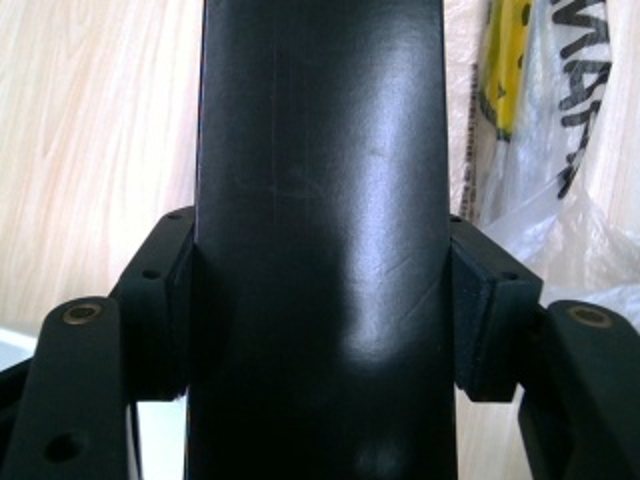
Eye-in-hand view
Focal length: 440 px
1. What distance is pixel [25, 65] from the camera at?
29.2 centimetres or so.
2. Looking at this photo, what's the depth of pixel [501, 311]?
The depth is 8.0 centimetres.
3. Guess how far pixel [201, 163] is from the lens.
About 9.2 centimetres.
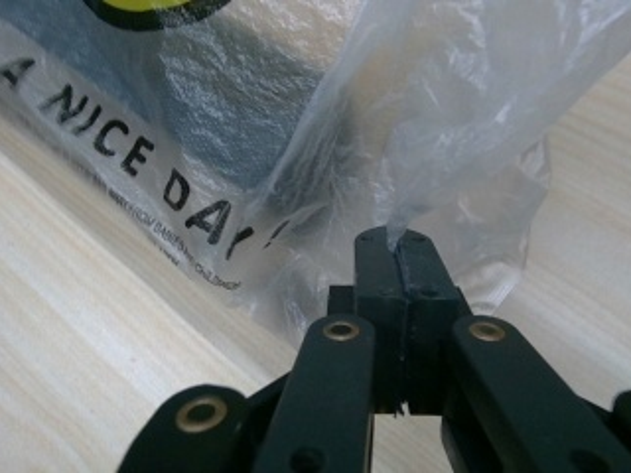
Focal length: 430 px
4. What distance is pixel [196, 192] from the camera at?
14.0 centimetres or so.
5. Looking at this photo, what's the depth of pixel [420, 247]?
The depth is 9.7 centimetres.
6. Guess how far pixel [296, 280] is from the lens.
About 16.6 centimetres.
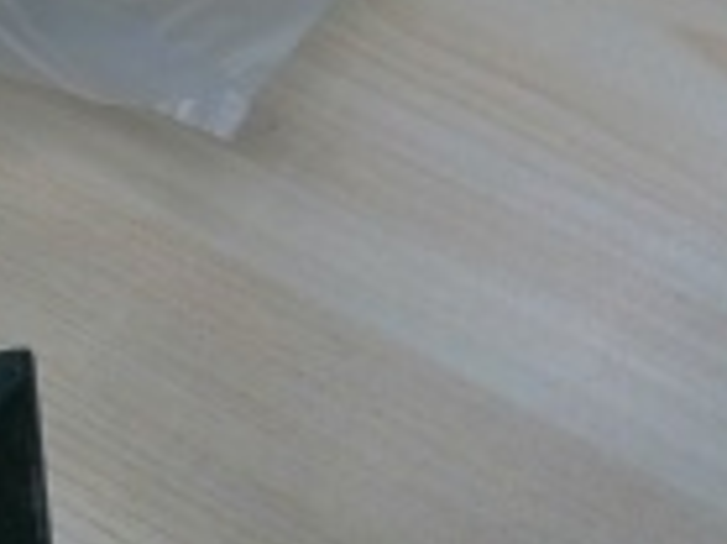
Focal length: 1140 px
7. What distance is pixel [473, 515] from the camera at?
15.4 centimetres or so.
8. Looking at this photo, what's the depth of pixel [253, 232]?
The depth is 17.7 centimetres.
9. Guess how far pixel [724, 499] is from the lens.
About 15.2 centimetres.
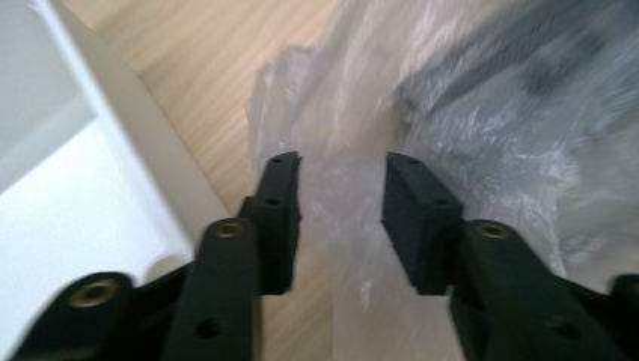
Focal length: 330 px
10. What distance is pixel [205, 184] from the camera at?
16.8 centimetres or so.
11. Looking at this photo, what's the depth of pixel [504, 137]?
The depth is 13.4 centimetres.
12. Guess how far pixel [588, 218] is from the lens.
About 11.7 centimetres.
